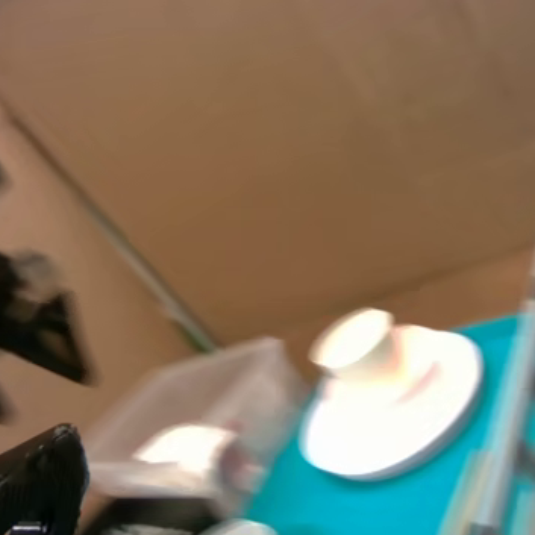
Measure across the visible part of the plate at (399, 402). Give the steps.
Actual size ≈ 18.6 cm
Edge pixels: (311, 465), (478, 353)
Apparent size = √((478 − 311)² + (465 − 353)²) = 201 px
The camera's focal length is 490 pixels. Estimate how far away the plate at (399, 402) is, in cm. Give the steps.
Depth = focal length × actual size ÷ apparent size = 490 × 18.6 ÷ 201 = 45.3 cm
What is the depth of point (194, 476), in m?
0.464
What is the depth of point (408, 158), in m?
0.649
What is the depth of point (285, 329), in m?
0.944
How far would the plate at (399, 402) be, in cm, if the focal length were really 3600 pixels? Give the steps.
Depth = focal length × actual size ÷ apparent size = 3600 × 18.6 ÷ 201 = 333.1 cm
